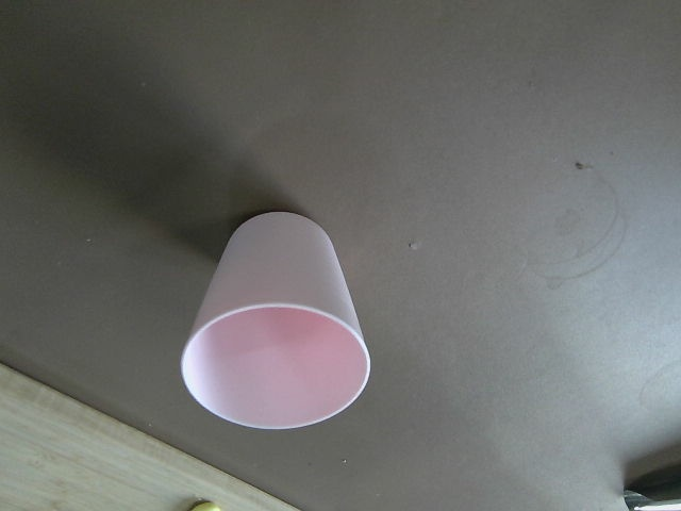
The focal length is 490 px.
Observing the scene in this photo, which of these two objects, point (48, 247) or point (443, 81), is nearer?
point (443, 81)

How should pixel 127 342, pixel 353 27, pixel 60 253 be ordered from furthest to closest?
pixel 127 342, pixel 60 253, pixel 353 27

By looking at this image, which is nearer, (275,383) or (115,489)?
(275,383)

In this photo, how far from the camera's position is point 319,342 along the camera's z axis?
25.1 cm

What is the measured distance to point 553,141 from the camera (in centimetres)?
24.2

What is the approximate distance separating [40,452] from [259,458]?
15.1 cm

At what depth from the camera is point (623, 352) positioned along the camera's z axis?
13.56 inches

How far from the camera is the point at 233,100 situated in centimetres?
21.7

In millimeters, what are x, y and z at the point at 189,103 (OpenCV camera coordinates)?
(-67, -66, 216)

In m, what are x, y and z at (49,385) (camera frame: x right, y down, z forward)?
(-0.188, 0.085, 0.316)

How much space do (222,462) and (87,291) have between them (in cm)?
18.6

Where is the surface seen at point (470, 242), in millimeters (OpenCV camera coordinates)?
(72, -7, 275)

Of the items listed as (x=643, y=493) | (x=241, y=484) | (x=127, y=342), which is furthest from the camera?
(x=643, y=493)

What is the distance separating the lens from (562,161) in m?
0.249

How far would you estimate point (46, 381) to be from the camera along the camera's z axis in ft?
1.027

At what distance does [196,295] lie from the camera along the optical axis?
28.1 centimetres

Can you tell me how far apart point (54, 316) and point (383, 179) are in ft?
0.665

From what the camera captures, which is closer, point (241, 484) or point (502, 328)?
point (502, 328)

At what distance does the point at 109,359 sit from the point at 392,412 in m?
0.197

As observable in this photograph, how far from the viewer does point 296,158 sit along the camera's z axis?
23.5cm

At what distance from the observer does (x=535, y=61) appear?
8.57 inches

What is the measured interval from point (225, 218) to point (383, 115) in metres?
0.095

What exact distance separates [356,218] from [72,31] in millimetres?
149
